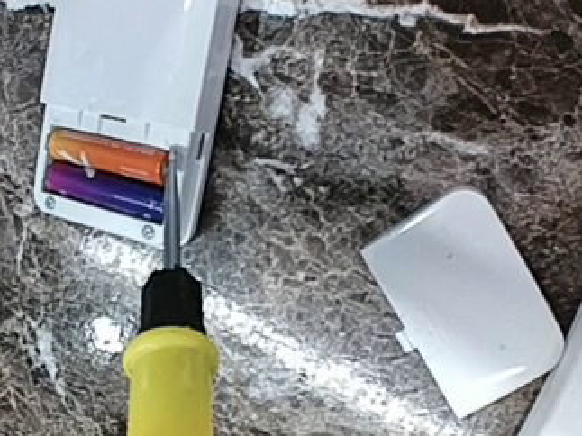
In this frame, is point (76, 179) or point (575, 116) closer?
point (575, 116)

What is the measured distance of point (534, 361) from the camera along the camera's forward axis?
15.3 centimetres

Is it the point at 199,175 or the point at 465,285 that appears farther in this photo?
the point at 199,175

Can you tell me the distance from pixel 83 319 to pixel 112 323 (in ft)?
0.039

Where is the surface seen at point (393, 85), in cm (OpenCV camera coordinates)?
(2.9, -3.6, 16.5)

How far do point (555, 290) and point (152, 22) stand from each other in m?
0.132

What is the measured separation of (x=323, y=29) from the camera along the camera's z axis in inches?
6.61

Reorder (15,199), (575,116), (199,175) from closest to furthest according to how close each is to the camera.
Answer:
(575,116) → (199,175) → (15,199)

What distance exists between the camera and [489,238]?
0.153 metres

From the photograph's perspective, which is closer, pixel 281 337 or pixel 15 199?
pixel 281 337

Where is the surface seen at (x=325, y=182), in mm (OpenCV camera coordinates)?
(10, -10, 173)

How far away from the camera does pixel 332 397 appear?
17.9cm

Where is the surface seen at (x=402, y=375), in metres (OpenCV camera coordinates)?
(0.033, 0.045, 0.173)

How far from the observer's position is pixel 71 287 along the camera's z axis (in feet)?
0.655

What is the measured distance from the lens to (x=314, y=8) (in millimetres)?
168

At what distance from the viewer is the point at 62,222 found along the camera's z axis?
198 millimetres

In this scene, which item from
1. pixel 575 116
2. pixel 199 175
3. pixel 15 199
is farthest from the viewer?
pixel 15 199

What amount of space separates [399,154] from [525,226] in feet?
0.130

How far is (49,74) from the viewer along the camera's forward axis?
0.175m

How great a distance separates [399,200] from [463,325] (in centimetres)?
3.8

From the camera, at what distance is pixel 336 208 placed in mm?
173

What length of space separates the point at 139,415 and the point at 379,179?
3.74 inches
